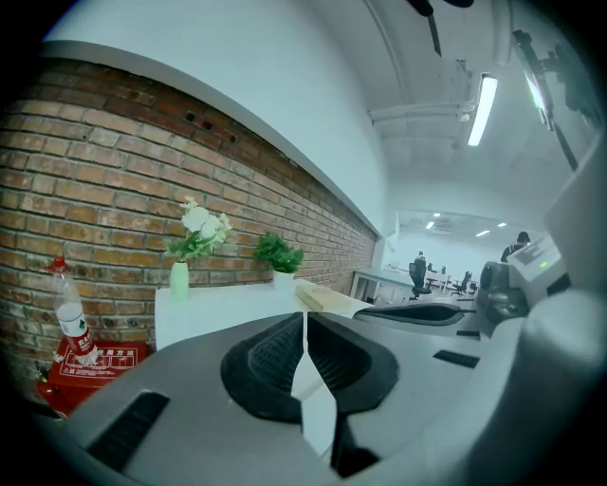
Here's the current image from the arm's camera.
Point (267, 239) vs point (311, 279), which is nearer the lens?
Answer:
Point (267, 239) is nearer.
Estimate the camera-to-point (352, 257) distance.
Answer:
The depth is 68.5 inches.
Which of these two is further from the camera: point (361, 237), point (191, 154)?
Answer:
That would be point (361, 237).
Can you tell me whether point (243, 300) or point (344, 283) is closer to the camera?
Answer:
That's point (243, 300).
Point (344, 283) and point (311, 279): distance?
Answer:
Looks like 29.7 inches.
